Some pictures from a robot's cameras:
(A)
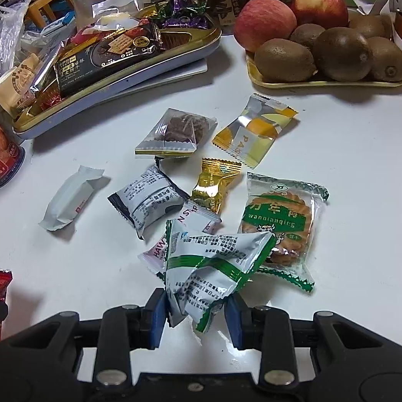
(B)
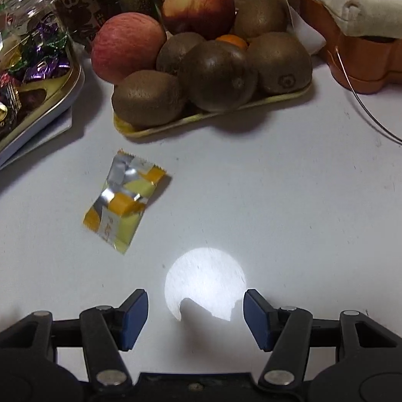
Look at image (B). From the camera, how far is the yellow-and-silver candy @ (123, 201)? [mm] 222 mm
